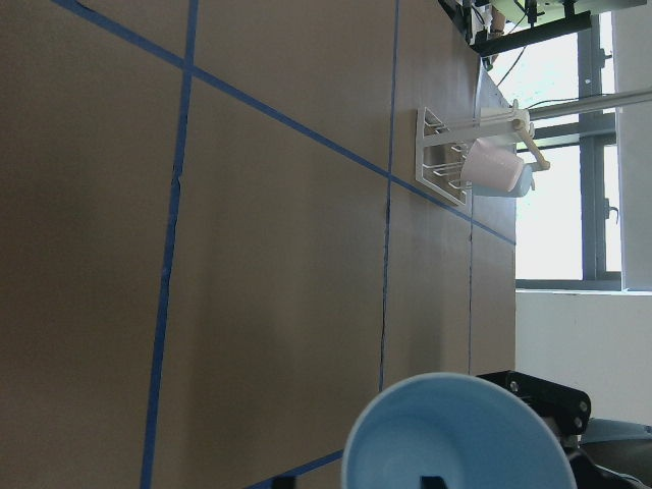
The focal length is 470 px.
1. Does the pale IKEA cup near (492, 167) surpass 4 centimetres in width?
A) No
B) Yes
B
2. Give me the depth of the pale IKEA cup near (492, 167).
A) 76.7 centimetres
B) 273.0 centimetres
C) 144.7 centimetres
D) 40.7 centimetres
A
